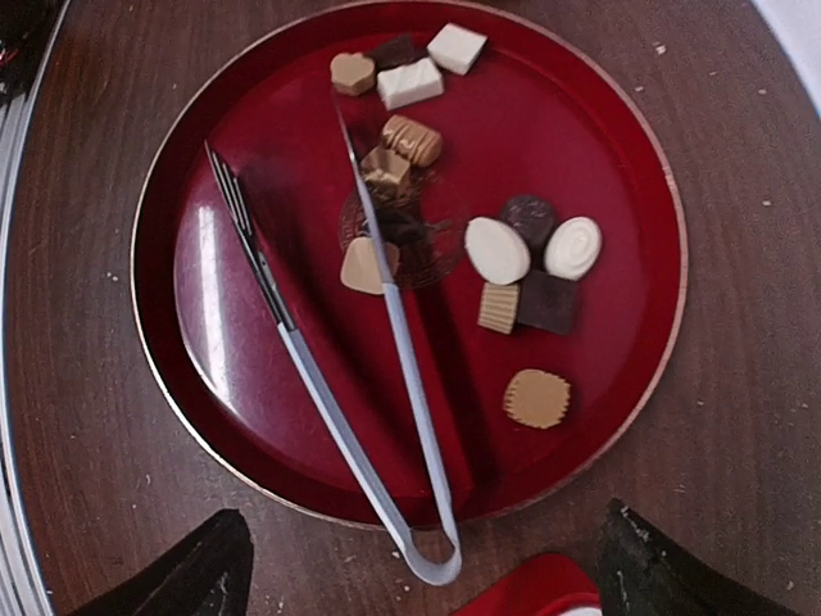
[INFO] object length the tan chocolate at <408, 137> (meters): 0.033
